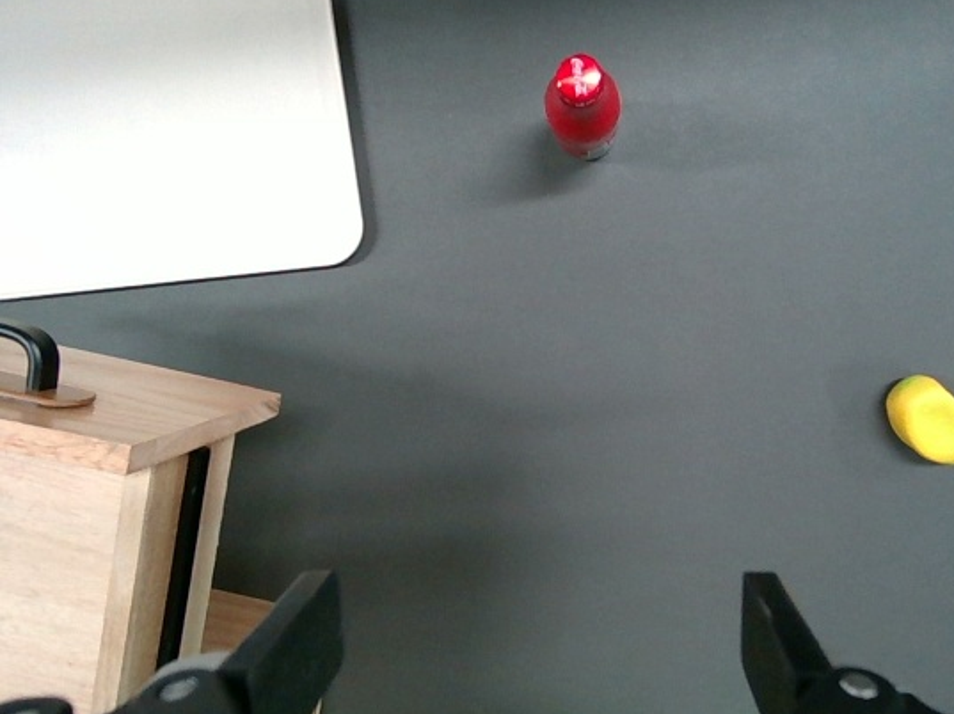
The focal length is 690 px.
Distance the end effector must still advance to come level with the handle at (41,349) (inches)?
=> 7.8 in
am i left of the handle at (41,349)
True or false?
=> false
